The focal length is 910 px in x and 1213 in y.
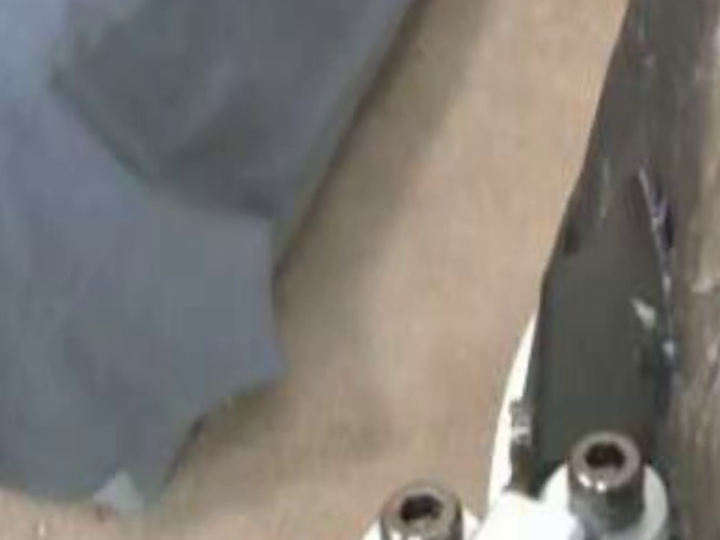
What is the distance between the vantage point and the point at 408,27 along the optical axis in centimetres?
83.4

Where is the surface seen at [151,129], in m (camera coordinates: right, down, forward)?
(-0.093, -0.049, 0.457)

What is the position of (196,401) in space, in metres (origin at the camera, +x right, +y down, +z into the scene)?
(-0.078, 0.050, 0.491)

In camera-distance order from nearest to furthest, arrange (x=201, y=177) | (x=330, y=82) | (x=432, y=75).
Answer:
(x=201, y=177) < (x=330, y=82) < (x=432, y=75)

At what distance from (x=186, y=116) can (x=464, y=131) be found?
319 mm

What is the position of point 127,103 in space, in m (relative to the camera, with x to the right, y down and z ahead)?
(-0.100, -0.056, 0.443)

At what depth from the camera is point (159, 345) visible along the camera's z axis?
46.5cm

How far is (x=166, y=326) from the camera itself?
46.4 cm

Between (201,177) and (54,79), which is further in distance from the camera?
(201,177)

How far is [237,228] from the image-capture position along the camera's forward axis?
505 millimetres

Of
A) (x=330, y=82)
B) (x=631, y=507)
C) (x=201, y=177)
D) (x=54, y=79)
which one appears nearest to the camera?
(x=631, y=507)

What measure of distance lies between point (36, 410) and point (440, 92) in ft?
1.369

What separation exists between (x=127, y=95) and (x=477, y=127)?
36.6cm

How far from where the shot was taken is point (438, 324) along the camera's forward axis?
65.1cm

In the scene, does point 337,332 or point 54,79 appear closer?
point 54,79

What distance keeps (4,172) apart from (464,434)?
0.996 ft

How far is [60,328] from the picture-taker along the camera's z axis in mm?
440

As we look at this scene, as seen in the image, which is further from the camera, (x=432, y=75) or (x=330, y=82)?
(x=432, y=75)

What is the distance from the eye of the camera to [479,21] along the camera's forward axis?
0.821m

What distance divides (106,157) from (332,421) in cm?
24.4

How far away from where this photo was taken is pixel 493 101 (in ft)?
2.503

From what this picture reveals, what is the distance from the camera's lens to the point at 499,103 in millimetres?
759

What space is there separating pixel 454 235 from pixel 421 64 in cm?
16.0
